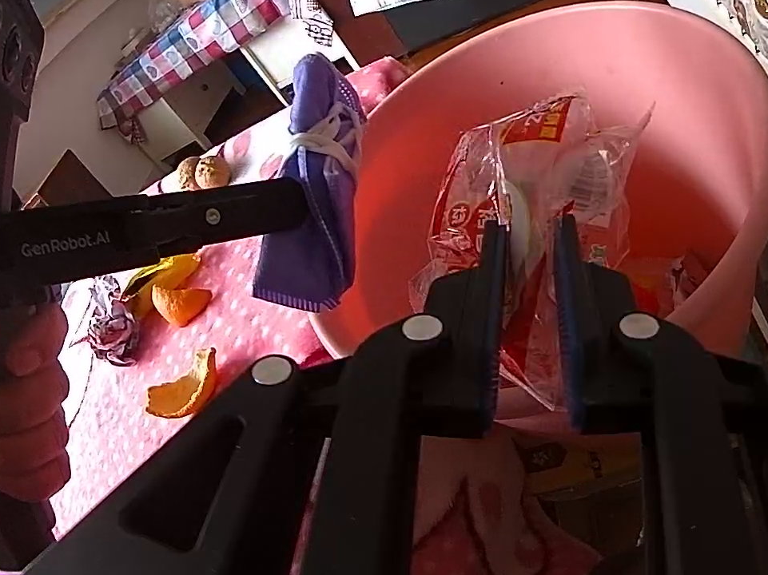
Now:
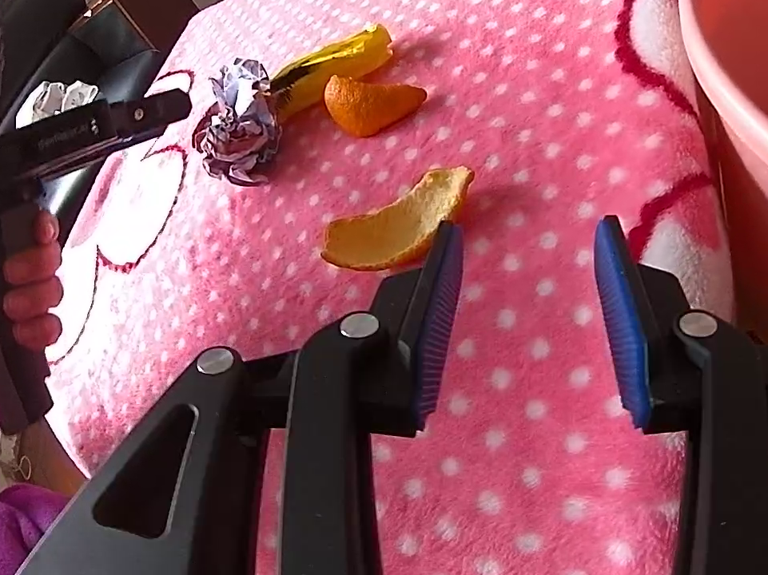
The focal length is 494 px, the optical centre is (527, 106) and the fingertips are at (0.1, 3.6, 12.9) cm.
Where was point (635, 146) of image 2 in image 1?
[296, 327]
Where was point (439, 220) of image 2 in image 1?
[201, 384]
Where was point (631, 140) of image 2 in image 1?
[295, 323]
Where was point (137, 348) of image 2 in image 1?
[75, 483]
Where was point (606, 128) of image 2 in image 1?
[288, 313]
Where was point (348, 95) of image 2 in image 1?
[162, 299]
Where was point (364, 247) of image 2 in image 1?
[173, 403]
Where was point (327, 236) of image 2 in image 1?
[149, 398]
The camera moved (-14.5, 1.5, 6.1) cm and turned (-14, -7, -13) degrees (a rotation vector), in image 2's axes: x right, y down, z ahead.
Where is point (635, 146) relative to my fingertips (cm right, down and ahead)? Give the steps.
Same point in image 1: (296, 327)
Lens distortion: too large to triangulate
Depth ≈ 18.2 cm
Right of the camera = (x - centre x) · depth / focal length = (635 - 527) · 18.2 / 494 = 4.0 cm
Down from the camera = (y - centre y) · depth / focal length = (146 - 106) · 18.2 / 494 = 1.5 cm
From the fingertips = (right, down, depth) - fingertips = (4.0, 1.5, 18.2) - (0.1, 3.6, 12.9) = (3.9, -2.1, 5.3) cm
Between the fingers? no
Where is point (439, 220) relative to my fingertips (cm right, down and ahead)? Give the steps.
Same point in image 1: (201, 384)
Lens distortion: too large to triangulate
Depth ≈ 18.6 cm
Right of the camera = (x - centre x) · depth / focal length = (439 - 527) · 18.6 / 494 = -3.3 cm
Down from the camera = (y - centre y) · depth / focal length = (220 - 106) · 18.6 / 494 = 4.3 cm
From the fingertips = (right, down, depth) - fingertips = (-3.3, 4.3, 18.6) - (0.1, 3.6, 12.9) = (-3.4, 0.7, 5.7) cm
Between the fingers? no
